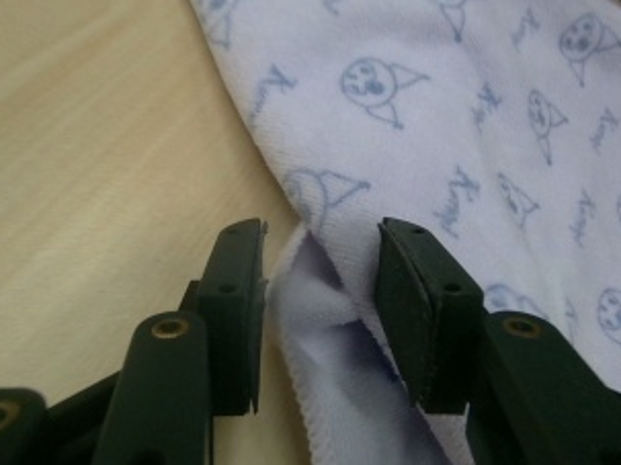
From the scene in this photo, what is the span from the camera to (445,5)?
180 millimetres

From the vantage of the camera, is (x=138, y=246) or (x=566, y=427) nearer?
(x=566, y=427)

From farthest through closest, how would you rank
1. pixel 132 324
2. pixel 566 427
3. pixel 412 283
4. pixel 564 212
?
pixel 564 212 → pixel 132 324 → pixel 412 283 → pixel 566 427

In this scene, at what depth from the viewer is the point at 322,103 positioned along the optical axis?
0.136 meters

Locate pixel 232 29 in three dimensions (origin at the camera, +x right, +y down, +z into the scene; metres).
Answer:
(-0.025, -0.066, 0.142)

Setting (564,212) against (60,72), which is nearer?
(60,72)

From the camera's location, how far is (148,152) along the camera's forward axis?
0.415 ft

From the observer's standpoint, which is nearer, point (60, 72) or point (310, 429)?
point (310, 429)

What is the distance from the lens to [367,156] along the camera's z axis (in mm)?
131

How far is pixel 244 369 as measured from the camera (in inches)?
2.94

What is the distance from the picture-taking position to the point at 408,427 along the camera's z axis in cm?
11.1

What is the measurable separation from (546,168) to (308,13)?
0.119 metres

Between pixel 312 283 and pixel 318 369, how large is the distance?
21 mm

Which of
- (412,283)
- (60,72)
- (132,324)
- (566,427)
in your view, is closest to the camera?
(566,427)

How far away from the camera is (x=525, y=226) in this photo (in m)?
0.176

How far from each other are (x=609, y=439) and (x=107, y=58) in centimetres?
14.9

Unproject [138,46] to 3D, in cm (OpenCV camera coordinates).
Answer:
(-5.7, -6.2, 14.2)

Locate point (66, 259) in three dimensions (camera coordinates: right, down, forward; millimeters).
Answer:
(-60, 7, 104)

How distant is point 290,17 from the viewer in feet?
0.488

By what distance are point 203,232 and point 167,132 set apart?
3.5 cm

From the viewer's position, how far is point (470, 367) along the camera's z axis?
77mm

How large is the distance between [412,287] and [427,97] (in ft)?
0.334

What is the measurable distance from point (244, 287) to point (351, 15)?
12.3cm
